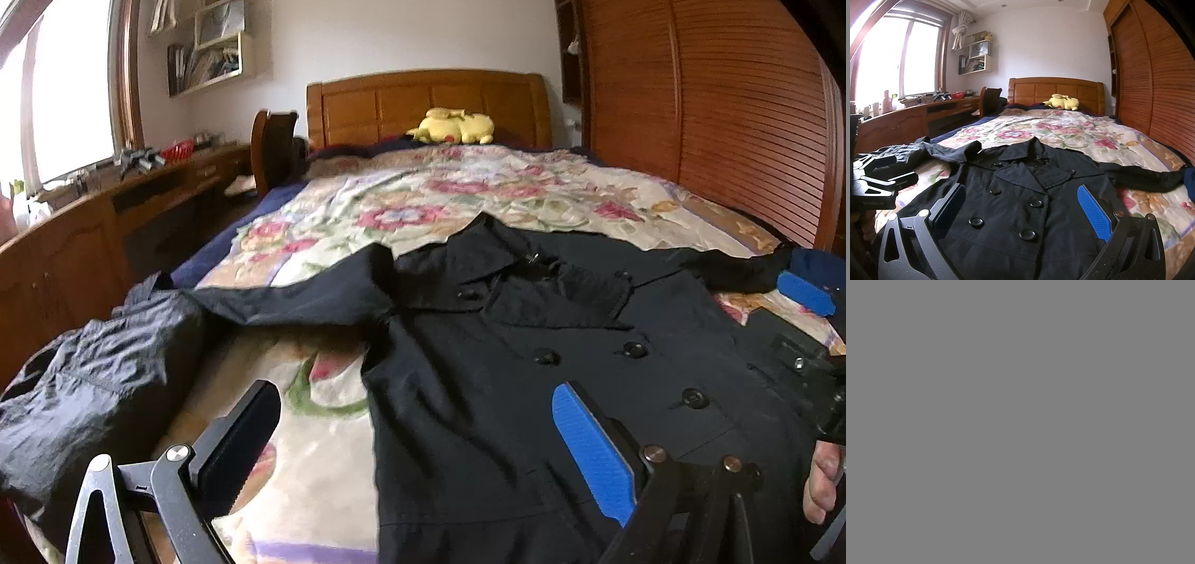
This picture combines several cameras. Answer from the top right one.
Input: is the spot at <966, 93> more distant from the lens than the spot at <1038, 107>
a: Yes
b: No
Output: a
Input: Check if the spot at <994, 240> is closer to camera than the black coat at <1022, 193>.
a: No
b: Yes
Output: b
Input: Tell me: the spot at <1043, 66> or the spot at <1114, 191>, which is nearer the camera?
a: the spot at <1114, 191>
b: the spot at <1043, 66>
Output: a
